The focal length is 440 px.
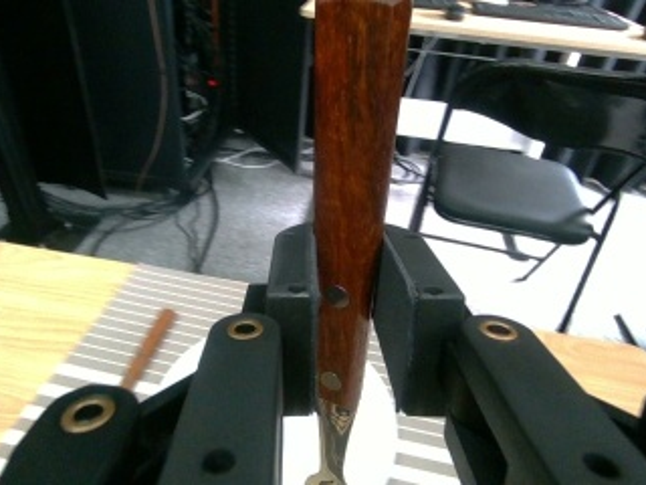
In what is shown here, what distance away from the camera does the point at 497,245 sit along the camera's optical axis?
160.1cm

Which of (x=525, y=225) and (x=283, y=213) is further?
(x=283, y=213)

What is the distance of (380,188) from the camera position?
8.4cm

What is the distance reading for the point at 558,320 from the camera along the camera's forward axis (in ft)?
4.425

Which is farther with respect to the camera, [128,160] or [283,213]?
[283,213]

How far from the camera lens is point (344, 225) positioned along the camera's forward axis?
87 mm

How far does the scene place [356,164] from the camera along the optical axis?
0.080 m

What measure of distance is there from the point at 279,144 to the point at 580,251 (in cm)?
120.1

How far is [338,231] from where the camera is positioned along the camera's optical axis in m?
0.088

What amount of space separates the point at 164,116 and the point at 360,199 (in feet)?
4.900

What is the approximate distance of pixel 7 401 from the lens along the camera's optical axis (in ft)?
1.196

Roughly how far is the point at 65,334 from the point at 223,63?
1.710 m

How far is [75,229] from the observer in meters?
1.515

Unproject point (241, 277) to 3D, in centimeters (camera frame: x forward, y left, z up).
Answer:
(140.8, 26.6, -11.4)

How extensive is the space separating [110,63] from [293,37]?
0.589m

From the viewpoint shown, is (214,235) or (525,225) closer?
(525,225)

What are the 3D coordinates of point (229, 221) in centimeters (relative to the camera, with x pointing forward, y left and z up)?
(164.7, 35.7, 8.0)

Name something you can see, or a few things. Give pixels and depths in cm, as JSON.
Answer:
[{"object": "wooden-handled utensil", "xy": [358, 152], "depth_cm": 7.9}]
